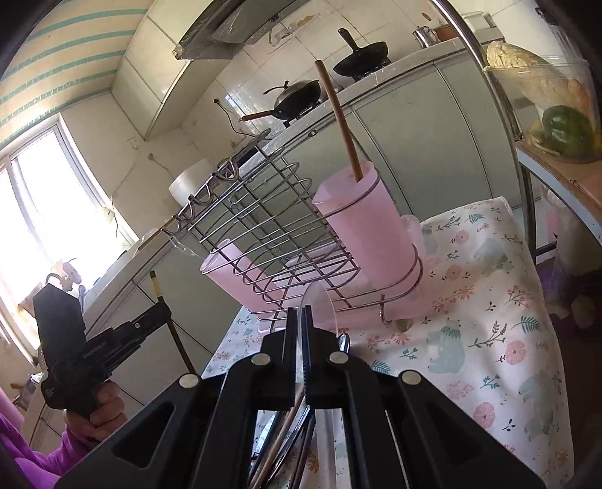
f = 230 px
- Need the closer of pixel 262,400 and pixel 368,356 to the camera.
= pixel 262,400
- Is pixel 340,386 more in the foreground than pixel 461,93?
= yes
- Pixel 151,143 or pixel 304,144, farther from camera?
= pixel 151,143
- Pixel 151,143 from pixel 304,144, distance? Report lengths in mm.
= 1348
